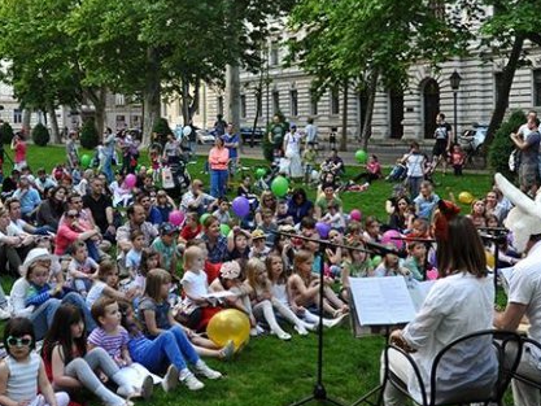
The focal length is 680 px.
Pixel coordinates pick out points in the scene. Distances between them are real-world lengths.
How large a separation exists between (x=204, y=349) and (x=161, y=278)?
37.7 inches

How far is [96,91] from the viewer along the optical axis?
44.1 metres

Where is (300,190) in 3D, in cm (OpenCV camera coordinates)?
(59, -28, 1419)

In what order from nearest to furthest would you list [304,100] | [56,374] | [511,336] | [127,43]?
[511,336] < [56,374] < [127,43] < [304,100]

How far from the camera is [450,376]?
4.73 m

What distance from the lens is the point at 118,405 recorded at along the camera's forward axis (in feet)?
19.7

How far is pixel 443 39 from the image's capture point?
63.5 ft

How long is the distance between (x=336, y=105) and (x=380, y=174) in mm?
30093

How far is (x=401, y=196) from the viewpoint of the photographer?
15.8 m

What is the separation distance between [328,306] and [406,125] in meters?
39.5

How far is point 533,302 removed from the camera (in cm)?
512

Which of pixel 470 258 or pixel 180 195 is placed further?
pixel 180 195

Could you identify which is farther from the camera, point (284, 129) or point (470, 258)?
point (284, 129)

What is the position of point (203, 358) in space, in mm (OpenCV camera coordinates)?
(-738, 1662, 7422)

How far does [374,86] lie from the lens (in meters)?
32.0

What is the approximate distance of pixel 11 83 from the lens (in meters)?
42.7

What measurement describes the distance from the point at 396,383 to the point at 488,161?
59.3ft

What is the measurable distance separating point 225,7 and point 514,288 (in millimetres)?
22871

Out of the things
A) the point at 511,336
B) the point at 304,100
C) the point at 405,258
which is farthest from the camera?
the point at 304,100

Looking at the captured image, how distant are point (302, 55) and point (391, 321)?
21550 millimetres

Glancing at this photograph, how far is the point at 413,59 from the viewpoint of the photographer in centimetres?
2063

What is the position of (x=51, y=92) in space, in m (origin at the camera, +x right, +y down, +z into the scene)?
(-12.83, -6.44, 38.32)
